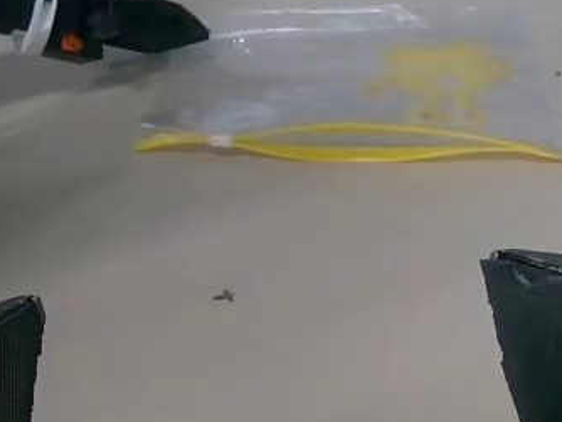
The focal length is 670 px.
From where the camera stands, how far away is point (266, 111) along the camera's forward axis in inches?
15.02

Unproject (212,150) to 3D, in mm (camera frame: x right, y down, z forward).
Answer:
(-37, -32, 355)

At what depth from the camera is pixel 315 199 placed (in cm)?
32.4

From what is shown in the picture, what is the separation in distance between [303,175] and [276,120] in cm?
5.1

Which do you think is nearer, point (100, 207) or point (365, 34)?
point (100, 207)

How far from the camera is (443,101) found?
385 millimetres

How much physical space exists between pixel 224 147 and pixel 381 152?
8.2 centimetres

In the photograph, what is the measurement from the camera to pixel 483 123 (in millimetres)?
369

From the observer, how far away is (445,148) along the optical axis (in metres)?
0.353

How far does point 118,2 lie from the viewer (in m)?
0.393

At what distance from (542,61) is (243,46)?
18.2 centimetres

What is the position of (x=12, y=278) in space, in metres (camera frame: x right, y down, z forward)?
(-0.121, 0.030, 0.286)

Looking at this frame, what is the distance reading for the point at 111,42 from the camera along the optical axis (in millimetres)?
405

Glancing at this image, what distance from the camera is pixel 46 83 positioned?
415 mm

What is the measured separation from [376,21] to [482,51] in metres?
0.074

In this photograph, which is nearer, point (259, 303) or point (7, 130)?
point (259, 303)

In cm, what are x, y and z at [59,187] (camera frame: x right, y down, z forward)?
(-11.5, -1.2, 33.4)

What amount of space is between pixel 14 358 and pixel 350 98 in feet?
1.066

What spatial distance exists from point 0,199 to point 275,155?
5.69 inches

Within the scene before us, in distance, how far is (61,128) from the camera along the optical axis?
375mm
